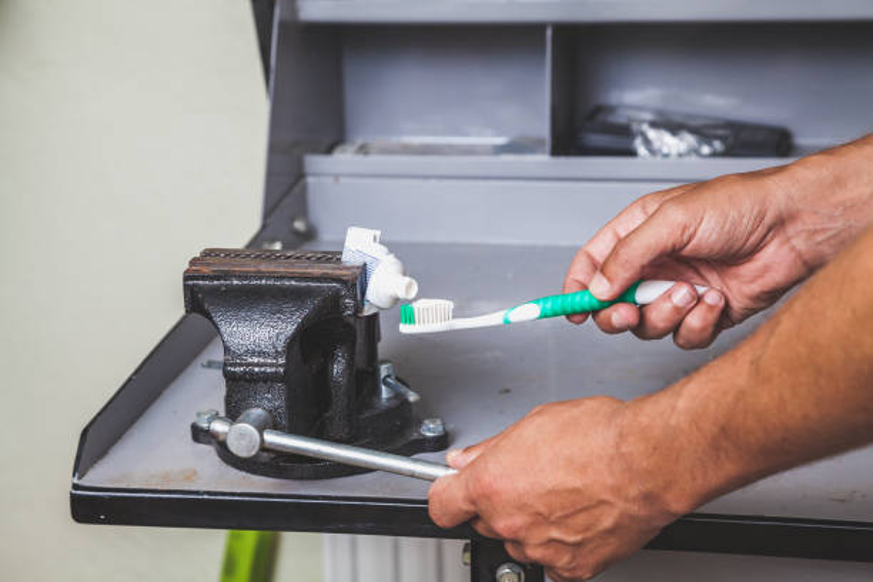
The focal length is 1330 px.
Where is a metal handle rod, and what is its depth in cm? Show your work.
Pixel: (354, 455)
Edge pixels: (264, 438), (455, 472)
Apparent size = sqrt((455 - 264)^2 + (472 - 438)^2) = 194 px
Real size: about 10.4 cm
Distance = focal length * real size / apparent size = 1330 * 10.4 / 194 = 71.3 cm
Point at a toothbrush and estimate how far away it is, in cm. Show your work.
Pixel: (528, 310)
Edge pixels: (400, 324), (708, 287)
Apparent size = sqrt((708 - 400)^2 + (324 - 287)^2) = 310 px
Real size: about 18.7 cm
Distance = focal length * real size / apparent size = 1330 * 18.7 / 310 = 80.2 cm
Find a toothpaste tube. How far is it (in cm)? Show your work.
Pixel: (378, 268)
Edge pixels: (350, 227), (398, 300)
Apparent size = sqrt((398 - 350)^2 + (300 - 227)^2) = 87 px
Real size: about 4.9 cm
Distance = focal length * real size / apparent size = 1330 * 4.9 / 87 = 74.9 cm
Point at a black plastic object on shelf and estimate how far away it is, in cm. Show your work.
Pixel: (674, 134)
Edge pixels: (579, 131), (790, 140)
Apparent size = sqrt((790 - 579)^2 + (140 - 131)^2) = 211 px
Real size: about 18.5 cm
Distance = focal length * real size / apparent size = 1330 * 18.5 / 211 = 116.6 cm
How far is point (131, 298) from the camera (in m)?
1.424
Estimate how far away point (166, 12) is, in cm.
132.6
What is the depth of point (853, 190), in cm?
86.5
